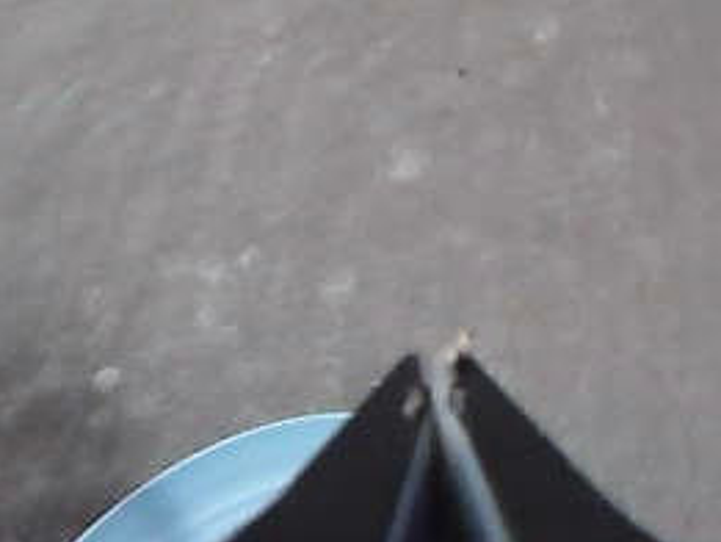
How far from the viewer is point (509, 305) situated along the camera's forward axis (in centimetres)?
43.9

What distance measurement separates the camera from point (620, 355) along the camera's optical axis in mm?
403

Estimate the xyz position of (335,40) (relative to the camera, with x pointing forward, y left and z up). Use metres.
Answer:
(0.601, 0.012, 0.113)

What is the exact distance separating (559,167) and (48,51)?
1.219ft

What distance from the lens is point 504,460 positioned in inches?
4.10

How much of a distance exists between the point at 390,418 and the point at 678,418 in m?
0.284

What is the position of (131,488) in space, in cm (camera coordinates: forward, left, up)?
(46.2, 8.1, -7.7)

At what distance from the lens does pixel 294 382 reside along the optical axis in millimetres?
461

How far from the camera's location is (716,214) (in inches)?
16.64

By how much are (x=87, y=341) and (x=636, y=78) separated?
0.249 m

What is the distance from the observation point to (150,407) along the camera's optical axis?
48.4 centimetres

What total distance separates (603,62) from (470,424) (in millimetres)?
413

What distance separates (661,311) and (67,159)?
34.1 cm

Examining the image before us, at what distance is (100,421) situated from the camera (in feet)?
1.613

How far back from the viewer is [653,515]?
0.362 metres

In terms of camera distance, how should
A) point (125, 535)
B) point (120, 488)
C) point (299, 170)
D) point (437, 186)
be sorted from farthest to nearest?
point (299, 170) > point (437, 186) > point (120, 488) > point (125, 535)

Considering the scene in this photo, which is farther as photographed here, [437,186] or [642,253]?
[437,186]

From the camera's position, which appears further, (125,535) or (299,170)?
(299,170)

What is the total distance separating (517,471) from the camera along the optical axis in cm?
10.2

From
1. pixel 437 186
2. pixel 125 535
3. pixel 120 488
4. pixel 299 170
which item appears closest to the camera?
pixel 125 535

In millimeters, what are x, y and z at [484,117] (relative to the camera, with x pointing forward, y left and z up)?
(513, -52, 64)

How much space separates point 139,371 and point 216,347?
0.034 meters
